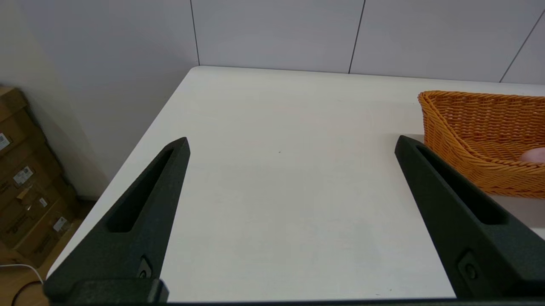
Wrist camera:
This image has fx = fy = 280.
Checking: how far is the point at (x=298, y=78) from my camera right now in centimeters? Leave out the unit.
Answer:
65.2
between the point at (x=68, y=200) and the basket @ (x=477, y=128) which is further from camera
Answer:
point at (x=68, y=200)
How far away does the point at (x=406, y=261) sit from the point where this was shot in centimeters? Leave out the unit.
Answer:
31.3
distance camera the point at (x=254, y=204)
Measure in centimeters. Leave out the unit.
Answer:
36.1
What's the depth to the point at (x=61, y=197) in centimeters? Leave out the unit.
Answer:
104.5
Determine the additional camera distance of the point at (x=525, y=59) over the point at (x=365, y=211). Measure in centimeters. Leave out the unit.
Answer:
29.3
